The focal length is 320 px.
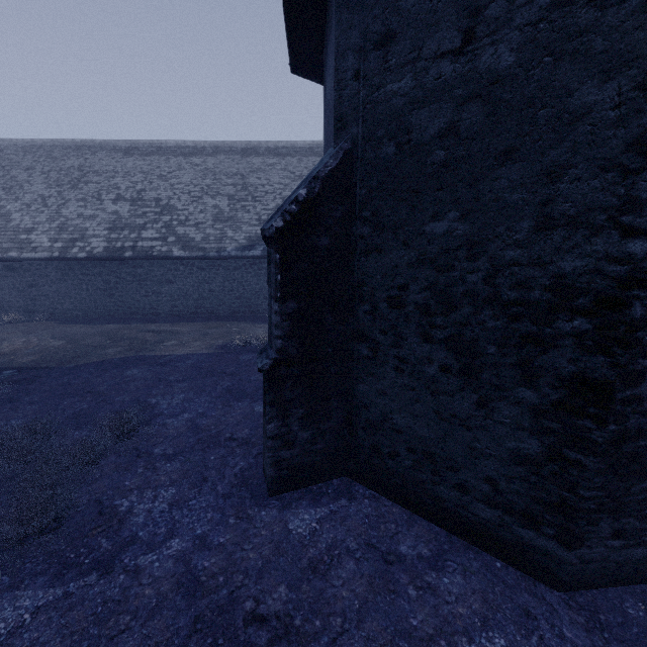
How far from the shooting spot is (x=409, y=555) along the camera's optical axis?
13.8ft

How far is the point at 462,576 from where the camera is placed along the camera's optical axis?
3.94 metres

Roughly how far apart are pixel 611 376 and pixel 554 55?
289 cm

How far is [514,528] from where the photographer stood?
3920mm

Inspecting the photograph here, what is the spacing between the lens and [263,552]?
425cm

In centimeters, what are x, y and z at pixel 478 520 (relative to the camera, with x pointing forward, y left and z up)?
(418, -201, -254)

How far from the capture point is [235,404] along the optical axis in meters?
7.80

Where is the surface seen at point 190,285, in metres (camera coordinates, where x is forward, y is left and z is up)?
(15.28, 6.28, 1.79)

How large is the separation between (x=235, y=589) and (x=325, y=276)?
3984mm

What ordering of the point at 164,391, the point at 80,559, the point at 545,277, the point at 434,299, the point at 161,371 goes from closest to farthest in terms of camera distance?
1. the point at 545,277
2. the point at 434,299
3. the point at 80,559
4. the point at 164,391
5. the point at 161,371

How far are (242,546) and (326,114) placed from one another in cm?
707

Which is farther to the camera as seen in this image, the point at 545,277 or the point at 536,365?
the point at 536,365

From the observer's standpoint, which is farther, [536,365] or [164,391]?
[164,391]

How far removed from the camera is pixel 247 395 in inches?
324

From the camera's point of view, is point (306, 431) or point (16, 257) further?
point (16, 257)

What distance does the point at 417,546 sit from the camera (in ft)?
14.2

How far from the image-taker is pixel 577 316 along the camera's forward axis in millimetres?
3070

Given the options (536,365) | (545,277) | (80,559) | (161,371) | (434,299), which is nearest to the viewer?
(545,277)

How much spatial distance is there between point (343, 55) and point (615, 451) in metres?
5.28

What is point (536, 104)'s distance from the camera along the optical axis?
9.54 ft

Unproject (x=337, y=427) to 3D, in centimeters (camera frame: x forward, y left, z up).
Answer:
(520, -22, -167)

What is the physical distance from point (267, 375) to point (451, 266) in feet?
9.12

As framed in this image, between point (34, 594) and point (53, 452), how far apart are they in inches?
98.0
